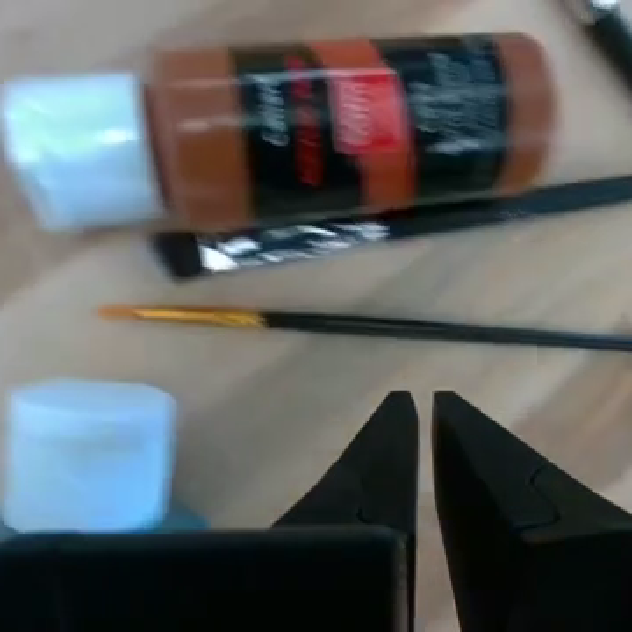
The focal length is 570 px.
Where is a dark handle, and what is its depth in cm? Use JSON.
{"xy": [617, 41], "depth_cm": 14.4}
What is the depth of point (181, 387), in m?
0.130
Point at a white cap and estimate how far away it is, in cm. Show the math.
Pixel: (78, 150)
Edges: (68, 77), (89, 227)
Size in the image = sqrt((89 - 68)^2 + (227 - 77)^2) = 151 px
Physical size ≈ 2.5 cm
Distance from the camera = focal length * physical size / size in the image = 570 * 2.5 / 151 = 9.4 cm
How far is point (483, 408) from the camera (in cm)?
15.0
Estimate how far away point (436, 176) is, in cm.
11.0
